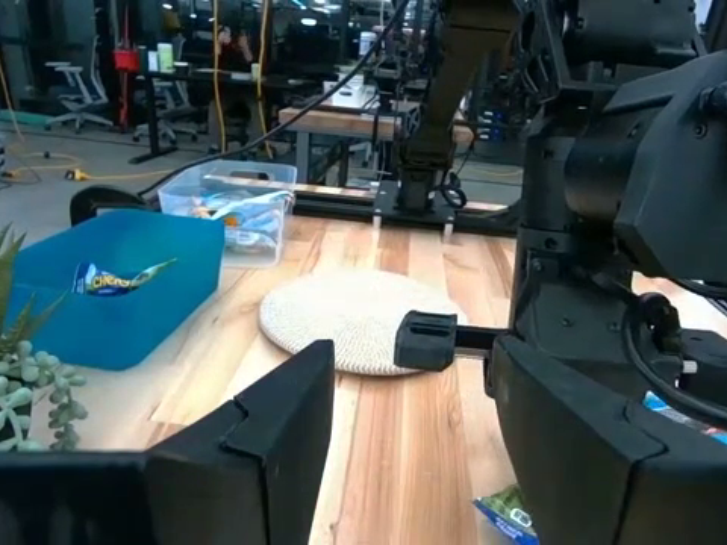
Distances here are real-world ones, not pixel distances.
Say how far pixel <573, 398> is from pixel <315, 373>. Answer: 1.7 in
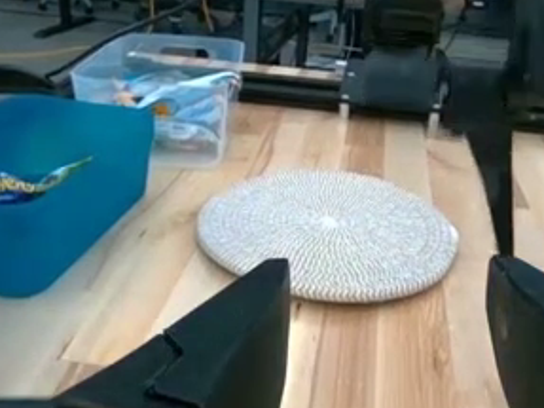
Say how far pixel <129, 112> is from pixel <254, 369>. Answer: 17.8 in
